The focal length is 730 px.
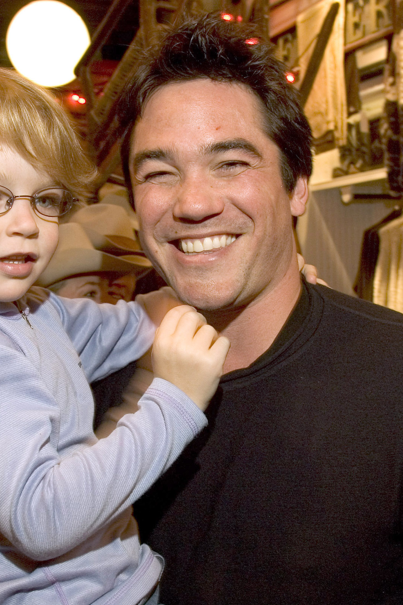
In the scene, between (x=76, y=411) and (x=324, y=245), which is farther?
(x=324, y=245)

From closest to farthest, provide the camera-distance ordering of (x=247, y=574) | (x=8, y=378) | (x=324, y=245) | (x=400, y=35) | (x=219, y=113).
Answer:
1. (x=8, y=378)
2. (x=247, y=574)
3. (x=219, y=113)
4. (x=400, y=35)
5. (x=324, y=245)

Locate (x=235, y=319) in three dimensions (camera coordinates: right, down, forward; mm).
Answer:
(70, 38, 1553)

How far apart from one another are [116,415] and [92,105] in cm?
257

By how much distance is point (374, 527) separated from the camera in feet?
4.02

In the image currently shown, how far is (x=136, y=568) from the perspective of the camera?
1232 millimetres

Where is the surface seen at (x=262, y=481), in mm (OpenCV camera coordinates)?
(111, 328, 1321)

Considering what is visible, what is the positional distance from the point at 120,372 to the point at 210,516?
463 millimetres

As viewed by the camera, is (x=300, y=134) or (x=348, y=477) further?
(x=300, y=134)

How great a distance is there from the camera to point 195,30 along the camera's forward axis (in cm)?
159

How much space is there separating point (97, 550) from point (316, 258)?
4835 millimetres

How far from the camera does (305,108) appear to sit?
5180 mm

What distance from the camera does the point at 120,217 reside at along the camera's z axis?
9.88ft

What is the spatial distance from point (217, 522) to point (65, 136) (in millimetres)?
763

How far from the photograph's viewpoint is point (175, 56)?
1.58 m

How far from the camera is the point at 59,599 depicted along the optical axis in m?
1.11

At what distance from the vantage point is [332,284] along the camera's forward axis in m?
5.85

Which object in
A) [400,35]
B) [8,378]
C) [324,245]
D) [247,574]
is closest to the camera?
[8,378]

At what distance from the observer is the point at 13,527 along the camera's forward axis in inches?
39.5

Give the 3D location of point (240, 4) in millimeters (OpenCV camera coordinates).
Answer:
(215, -1687, 4370)

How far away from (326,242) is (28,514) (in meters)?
4.95

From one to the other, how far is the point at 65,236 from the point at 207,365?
5.50 feet

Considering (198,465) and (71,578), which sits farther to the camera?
(198,465)
